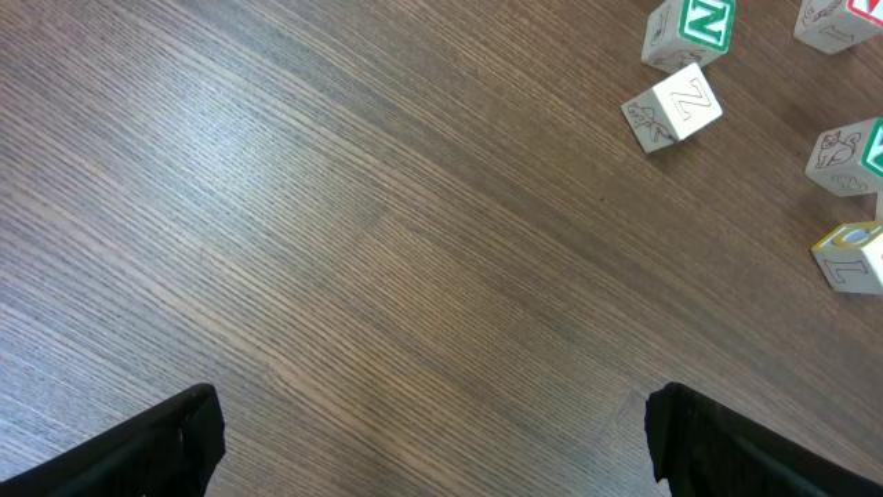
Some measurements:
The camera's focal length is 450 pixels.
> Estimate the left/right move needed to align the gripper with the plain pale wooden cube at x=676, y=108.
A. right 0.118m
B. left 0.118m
A
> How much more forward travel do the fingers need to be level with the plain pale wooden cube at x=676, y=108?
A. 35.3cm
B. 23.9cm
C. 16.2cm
C
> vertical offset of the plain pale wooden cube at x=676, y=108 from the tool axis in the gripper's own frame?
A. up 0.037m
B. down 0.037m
A
